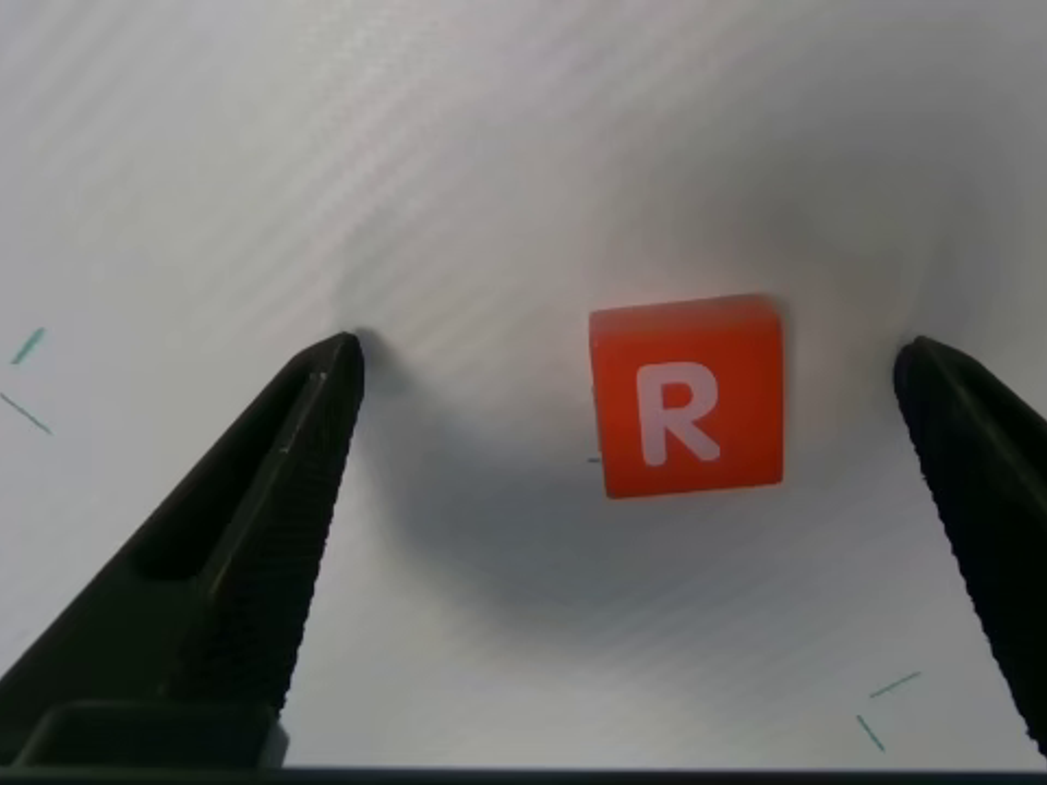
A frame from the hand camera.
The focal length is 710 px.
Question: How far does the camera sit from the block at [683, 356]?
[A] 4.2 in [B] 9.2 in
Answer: A

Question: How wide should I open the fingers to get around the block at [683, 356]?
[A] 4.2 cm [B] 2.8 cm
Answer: B

